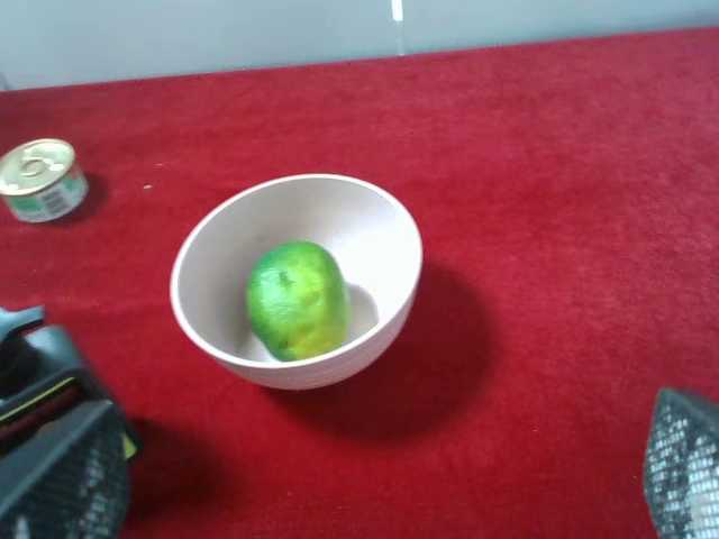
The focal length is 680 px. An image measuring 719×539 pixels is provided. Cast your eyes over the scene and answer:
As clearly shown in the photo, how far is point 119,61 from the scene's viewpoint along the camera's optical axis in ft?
2.179

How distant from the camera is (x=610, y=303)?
447mm

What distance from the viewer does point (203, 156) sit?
585mm

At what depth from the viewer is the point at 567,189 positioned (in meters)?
0.515

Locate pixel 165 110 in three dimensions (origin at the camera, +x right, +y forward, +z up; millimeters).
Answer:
(-181, 635, 148)

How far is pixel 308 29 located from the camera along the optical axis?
0.635m

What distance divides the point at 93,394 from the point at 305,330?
0.390 feet

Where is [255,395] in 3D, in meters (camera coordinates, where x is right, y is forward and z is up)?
(-0.068, 0.434, -0.079)

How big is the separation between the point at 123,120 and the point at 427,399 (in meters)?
0.400

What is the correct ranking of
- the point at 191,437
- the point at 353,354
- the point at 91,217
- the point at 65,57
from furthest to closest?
the point at 65,57 → the point at 91,217 → the point at 191,437 → the point at 353,354

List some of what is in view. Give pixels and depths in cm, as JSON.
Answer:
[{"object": "pale bowl", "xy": [382, 219], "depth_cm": 44.3}, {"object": "lime", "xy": [298, 299], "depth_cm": 40.5}]

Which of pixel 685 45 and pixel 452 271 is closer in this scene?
pixel 452 271

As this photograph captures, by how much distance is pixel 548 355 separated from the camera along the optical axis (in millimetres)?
428

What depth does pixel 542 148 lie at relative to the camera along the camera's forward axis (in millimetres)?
545

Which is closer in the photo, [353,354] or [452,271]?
[353,354]

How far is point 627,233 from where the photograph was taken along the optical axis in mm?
483

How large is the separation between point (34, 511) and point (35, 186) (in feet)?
1.593

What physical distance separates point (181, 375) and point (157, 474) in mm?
66
